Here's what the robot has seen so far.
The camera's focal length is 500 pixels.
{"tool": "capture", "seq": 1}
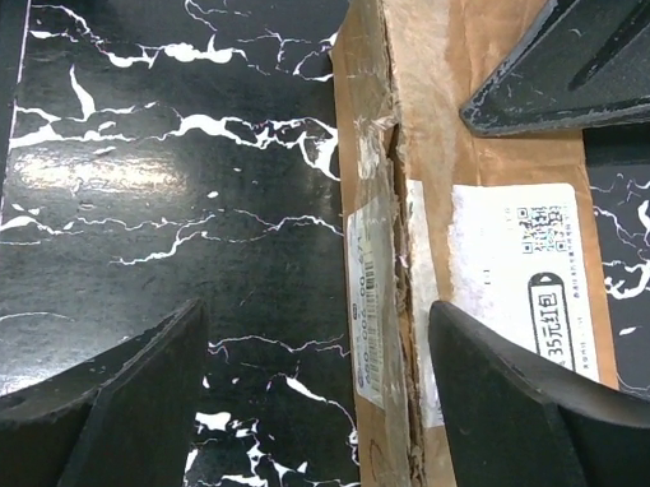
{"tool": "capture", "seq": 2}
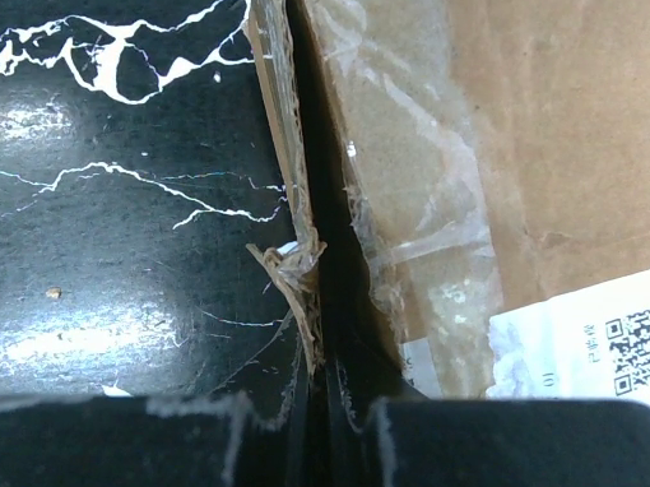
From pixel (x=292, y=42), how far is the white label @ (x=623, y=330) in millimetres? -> 87 mm.
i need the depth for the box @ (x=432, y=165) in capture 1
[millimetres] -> 162 mm.
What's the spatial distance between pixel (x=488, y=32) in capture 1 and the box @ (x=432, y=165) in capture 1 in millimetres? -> 54 mm.
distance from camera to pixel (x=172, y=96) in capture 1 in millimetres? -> 216 mm.
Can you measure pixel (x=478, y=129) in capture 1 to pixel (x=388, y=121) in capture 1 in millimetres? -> 31 mm.
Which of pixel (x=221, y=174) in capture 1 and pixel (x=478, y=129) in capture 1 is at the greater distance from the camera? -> Pixel (x=221, y=174) in capture 1.
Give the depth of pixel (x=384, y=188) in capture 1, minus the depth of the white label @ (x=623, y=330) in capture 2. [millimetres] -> 65 mm.
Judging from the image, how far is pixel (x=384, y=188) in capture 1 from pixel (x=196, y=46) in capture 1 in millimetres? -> 117 mm.
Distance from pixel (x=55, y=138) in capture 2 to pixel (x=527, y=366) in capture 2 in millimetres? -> 145 mm.
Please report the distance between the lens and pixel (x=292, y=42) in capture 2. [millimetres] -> 91 mm.
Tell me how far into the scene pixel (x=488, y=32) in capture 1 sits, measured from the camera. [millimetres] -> 173 mm.
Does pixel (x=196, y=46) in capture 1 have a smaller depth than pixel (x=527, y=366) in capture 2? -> Nope.
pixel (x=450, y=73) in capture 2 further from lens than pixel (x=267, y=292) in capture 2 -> Nope.
